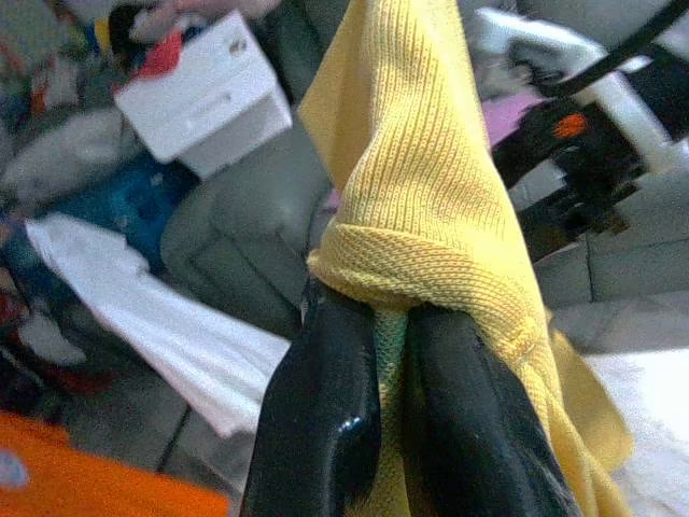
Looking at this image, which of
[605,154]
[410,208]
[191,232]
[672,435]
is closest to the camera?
[410,208]

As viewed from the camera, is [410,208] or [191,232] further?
[191,232]

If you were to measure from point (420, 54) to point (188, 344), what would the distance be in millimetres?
864

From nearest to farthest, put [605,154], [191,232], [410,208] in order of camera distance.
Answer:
[410,208] < [605,154] < [191,232]

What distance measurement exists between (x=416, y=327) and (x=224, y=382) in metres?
0.866

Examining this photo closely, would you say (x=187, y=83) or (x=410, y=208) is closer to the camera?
(x=410, y=208)

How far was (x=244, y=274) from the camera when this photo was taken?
1.023 metres

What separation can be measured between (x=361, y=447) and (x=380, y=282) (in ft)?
0.084

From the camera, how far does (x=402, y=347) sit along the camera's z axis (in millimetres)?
73

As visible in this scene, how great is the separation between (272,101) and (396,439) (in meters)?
1.047

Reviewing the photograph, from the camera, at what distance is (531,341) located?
7.8 cm

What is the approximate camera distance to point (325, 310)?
0.071m

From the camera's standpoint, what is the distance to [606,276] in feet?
2.812

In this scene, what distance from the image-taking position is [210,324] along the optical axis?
0.940 metres

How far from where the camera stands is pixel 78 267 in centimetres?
78.3

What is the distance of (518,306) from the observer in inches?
3.03

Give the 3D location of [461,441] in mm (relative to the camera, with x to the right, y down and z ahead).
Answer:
(15, 24, 57)

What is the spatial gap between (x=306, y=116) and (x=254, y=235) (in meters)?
0.764

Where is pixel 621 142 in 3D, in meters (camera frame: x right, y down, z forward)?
(0.124, -0.053, 0.195)

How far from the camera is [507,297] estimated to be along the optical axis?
7.6 centimetres

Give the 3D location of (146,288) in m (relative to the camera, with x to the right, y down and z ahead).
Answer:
(-0.407, 0.058, 0.883)

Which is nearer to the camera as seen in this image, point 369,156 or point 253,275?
point 369,156

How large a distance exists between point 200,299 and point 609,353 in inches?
36.79
